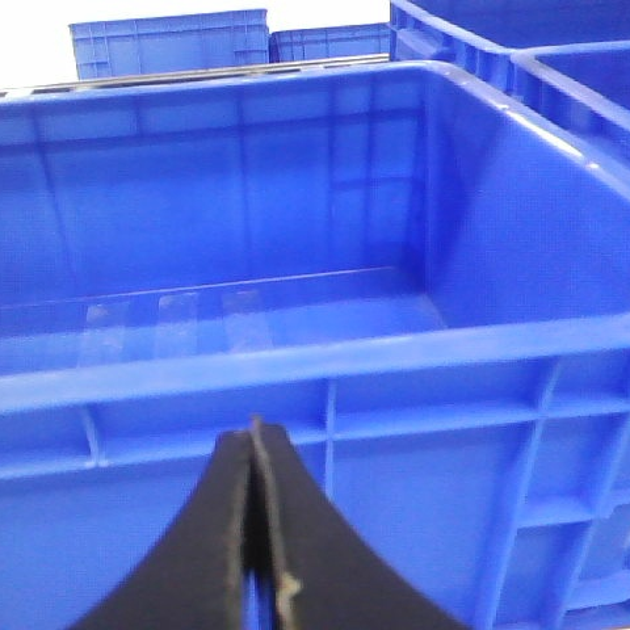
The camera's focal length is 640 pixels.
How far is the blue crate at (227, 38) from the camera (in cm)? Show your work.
Physical span ≈ 41.5 cm
Edge pixels: (76, 51), (268, 36)
Span in pixels = sqrt((268 - 76)^2 + (51 - 36)^2) = 193 px
Distance from the camera = focal length * physical span / span in pixels = 640 * 41.5 / 193 = 137.6 cm
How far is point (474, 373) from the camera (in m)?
0.186
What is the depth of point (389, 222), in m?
0.501
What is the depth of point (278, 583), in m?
0.070
